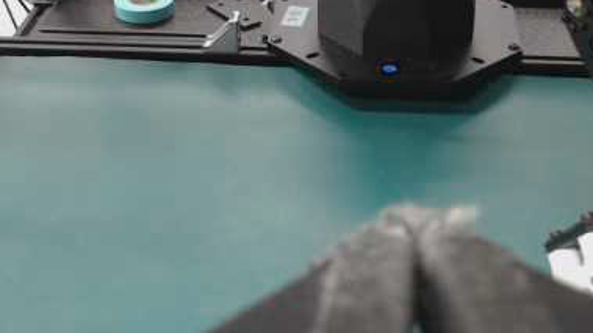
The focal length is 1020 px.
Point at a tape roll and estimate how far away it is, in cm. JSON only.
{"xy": [146, 5], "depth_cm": 83.7}
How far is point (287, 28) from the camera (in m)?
0.80
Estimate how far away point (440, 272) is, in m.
0.10
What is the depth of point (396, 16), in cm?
73.7
